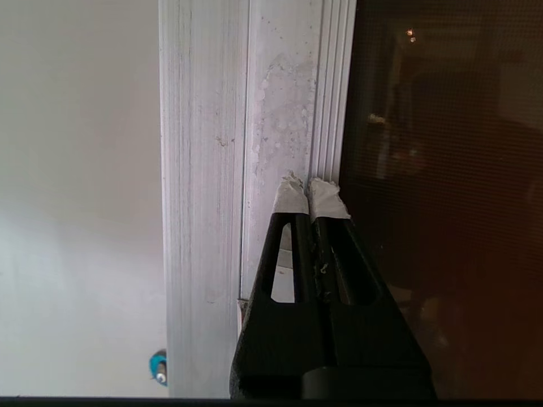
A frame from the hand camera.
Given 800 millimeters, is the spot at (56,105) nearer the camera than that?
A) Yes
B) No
A
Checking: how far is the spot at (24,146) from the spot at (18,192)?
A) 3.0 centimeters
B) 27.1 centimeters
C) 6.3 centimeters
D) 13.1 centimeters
C
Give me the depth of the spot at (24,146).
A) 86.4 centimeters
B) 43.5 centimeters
B
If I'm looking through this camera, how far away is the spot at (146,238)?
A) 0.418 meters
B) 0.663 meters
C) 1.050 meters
A
